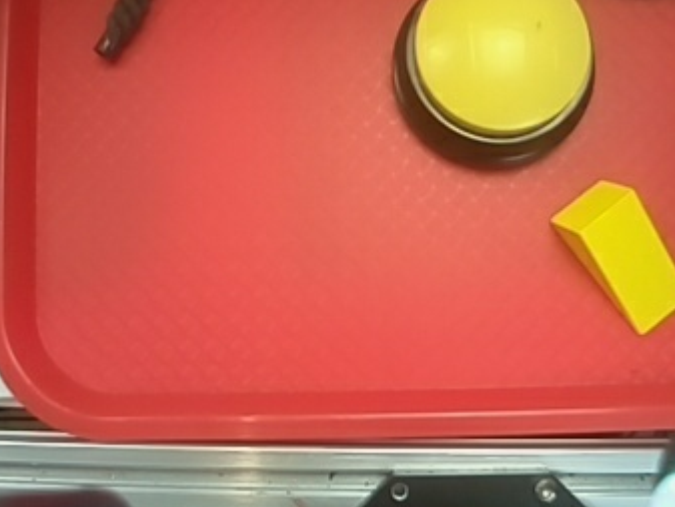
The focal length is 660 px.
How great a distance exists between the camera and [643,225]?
0.871 feet

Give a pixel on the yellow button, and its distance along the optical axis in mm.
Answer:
[501,55], 259 mm

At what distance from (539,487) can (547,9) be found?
0.194 meters

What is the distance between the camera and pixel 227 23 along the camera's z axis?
30.8 centimetres

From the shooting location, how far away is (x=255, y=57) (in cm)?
30.6

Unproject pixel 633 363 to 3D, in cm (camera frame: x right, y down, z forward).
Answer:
(12.9, 4.8, 27.5)

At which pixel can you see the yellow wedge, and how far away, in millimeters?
(623, 257), 267 millimeters

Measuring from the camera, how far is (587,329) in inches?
10.98

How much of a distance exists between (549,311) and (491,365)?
35 millimetres

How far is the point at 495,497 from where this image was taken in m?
0.263

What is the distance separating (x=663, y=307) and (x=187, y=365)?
21.1cm

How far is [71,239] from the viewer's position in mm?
308

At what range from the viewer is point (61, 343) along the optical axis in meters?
0.304

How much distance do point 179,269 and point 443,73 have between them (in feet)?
0.466

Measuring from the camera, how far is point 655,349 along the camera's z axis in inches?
10.81

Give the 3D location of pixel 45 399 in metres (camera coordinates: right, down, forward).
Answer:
(-0.127, 0.063, 0.292)
